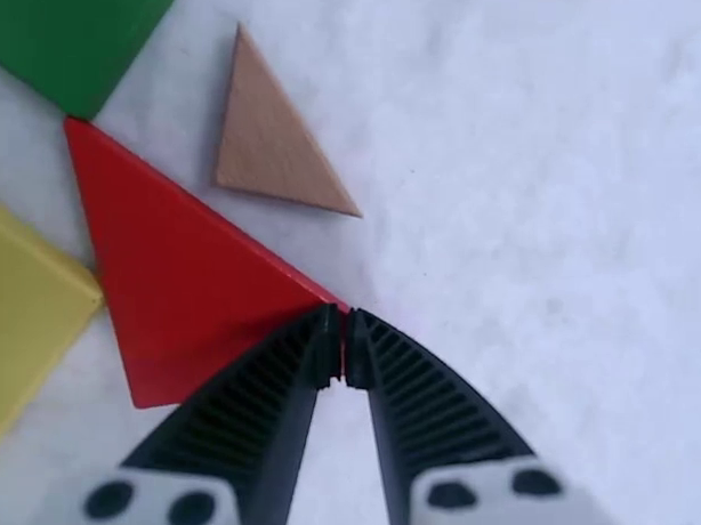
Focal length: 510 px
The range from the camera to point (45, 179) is 12.2 cm.
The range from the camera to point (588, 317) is 13.7 cm.
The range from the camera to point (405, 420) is 9.2 cm.
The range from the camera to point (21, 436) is 13.3 cm.
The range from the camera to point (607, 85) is 12.6 cm.
